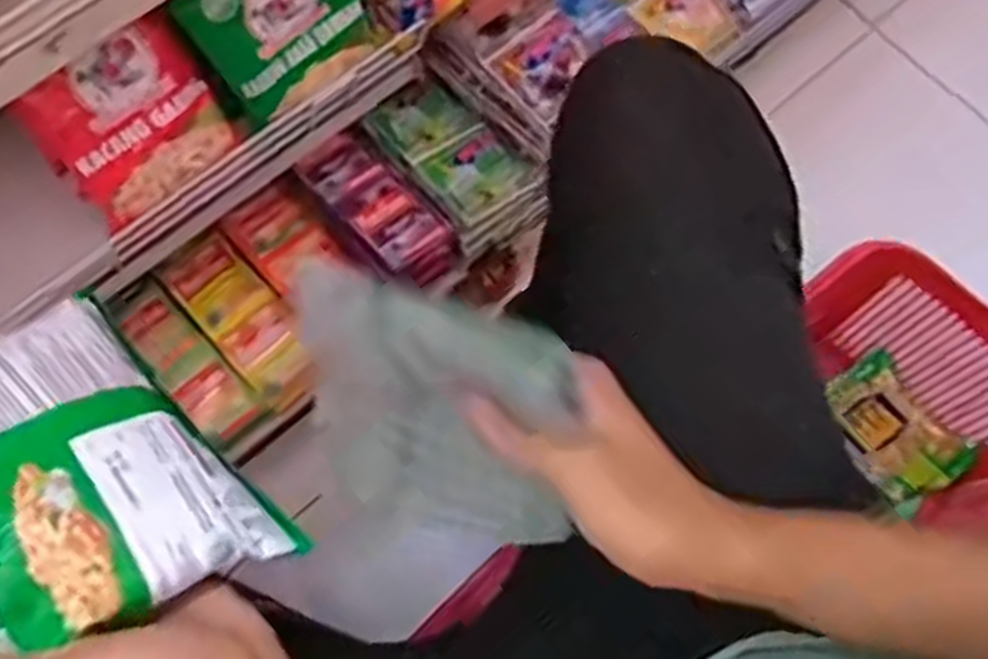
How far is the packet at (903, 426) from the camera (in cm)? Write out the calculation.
Endpoints: (839, 373), (948, 487)
Real size ~ 16.2 cm
Apparent size = sqrt((948 - 839)**2 + (487 - 373)**2) = 158 px
Focal length ~ 990 px
Depth = focal length * real size / apparent size = 990 * 16.2 / 158 = 101.5 cm
